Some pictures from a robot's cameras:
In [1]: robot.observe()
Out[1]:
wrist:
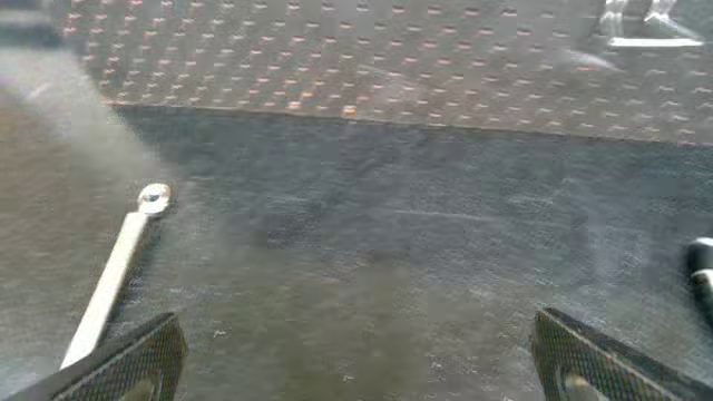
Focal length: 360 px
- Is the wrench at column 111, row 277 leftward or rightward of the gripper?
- Left, that's it.
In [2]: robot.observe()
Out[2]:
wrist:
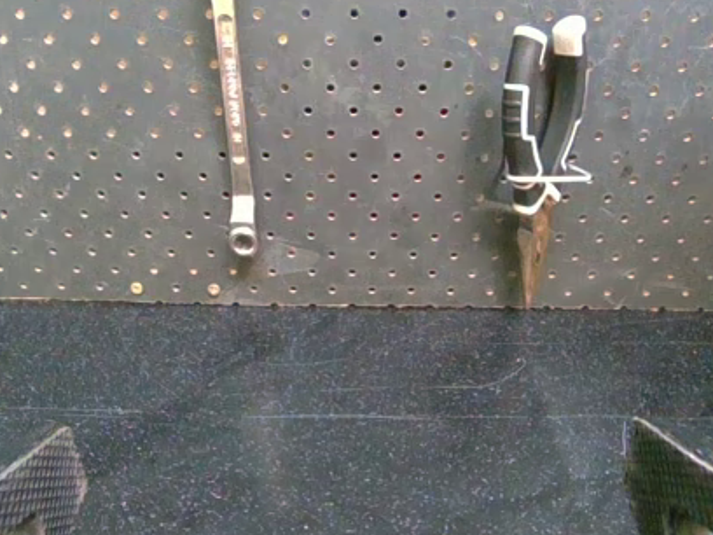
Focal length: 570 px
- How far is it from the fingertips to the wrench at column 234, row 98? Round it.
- My estimate: 26 centimeters.
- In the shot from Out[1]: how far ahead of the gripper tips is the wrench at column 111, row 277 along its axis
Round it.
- 13 centimeters forward.
